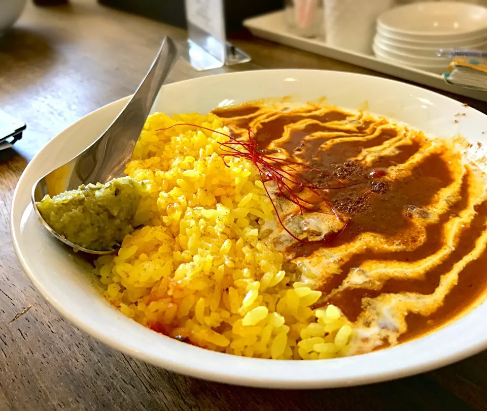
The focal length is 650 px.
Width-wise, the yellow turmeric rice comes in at 8.4 cm.
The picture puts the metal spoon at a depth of 36.3 cm.
